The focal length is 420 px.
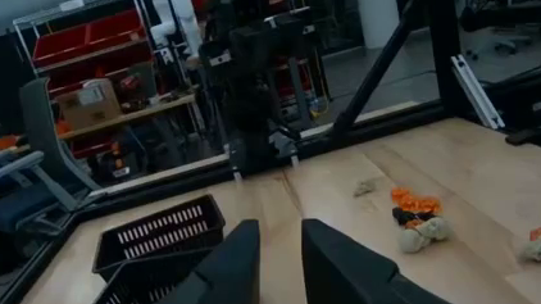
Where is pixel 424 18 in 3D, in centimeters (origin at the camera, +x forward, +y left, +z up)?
(73.2, -26.5, 22.9)

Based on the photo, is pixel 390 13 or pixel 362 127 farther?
pixel 390 13

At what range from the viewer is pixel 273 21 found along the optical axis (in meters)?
0.576

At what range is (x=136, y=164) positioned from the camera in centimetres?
271.7

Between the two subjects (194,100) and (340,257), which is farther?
(194,100)

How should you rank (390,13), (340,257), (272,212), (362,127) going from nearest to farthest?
1. (340,257)
2. (272,212)
3. (362,127)
4. (390,13)

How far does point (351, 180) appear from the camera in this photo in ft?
2.061

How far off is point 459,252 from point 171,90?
10.163 ft

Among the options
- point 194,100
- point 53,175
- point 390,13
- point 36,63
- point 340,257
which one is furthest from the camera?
point 390,13

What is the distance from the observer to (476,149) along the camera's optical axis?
61.4 centimetres

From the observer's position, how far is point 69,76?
3453 millimetres

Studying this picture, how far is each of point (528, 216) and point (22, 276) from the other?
0.642 m

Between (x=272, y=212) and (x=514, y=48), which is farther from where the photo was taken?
(x=514, y=48)

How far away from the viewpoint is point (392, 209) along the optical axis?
0.499 meters

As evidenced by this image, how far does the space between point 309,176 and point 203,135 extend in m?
2.953

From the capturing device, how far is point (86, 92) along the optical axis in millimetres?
2735

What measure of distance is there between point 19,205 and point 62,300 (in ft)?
6.613

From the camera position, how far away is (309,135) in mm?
846

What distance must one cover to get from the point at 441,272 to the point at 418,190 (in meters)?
0.177

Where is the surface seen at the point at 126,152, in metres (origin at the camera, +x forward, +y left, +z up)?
(2.767, 0.976, 0.000)

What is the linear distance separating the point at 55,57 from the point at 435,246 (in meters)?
3.676

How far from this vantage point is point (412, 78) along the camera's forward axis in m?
4.216

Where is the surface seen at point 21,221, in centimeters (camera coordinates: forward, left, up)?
(212.1, 132.3, -36.6)
